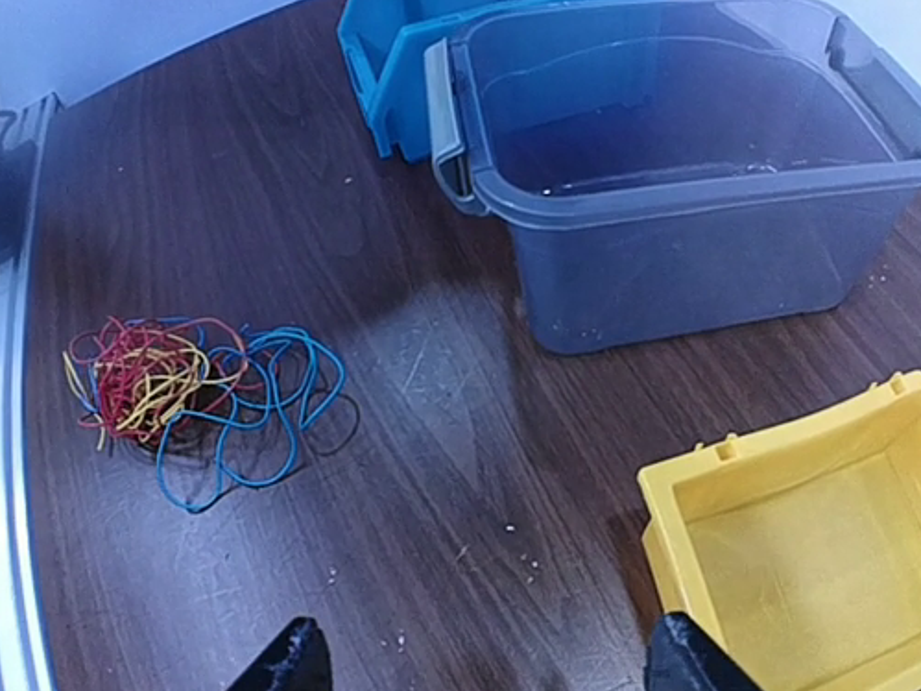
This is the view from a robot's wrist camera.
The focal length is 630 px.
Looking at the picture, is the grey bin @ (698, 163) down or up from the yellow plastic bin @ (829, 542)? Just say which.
Up
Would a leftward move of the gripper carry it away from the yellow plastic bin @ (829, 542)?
Yes
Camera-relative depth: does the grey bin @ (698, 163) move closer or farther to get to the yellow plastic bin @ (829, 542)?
Closer
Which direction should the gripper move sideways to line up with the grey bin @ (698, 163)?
Right
